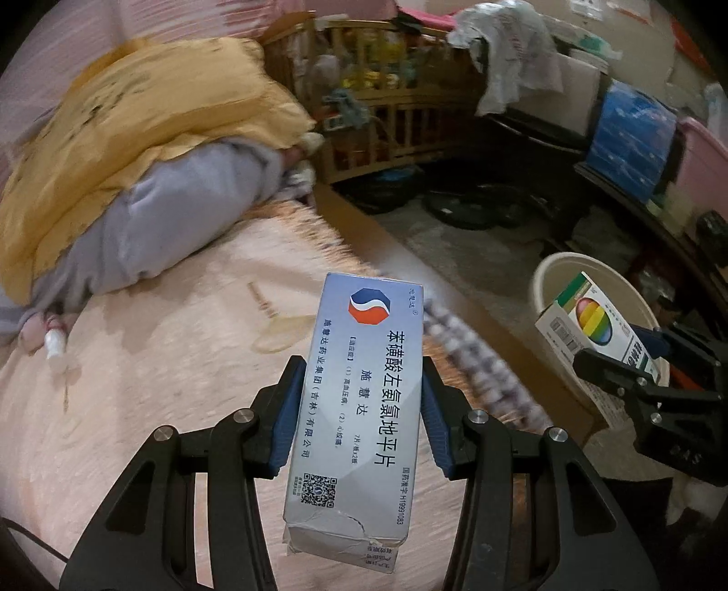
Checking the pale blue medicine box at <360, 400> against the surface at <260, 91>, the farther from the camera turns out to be the surface at <260, 91>.
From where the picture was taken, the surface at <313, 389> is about 4.0 inches away.
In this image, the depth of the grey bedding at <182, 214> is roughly 11.1 inches.
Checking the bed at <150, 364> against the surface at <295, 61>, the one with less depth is the bed at <150, 364>.
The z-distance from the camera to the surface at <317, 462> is 3.4 inches.
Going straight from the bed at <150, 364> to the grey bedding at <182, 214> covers 7.4 inches.
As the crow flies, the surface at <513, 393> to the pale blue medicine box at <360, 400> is 6.8 inches.
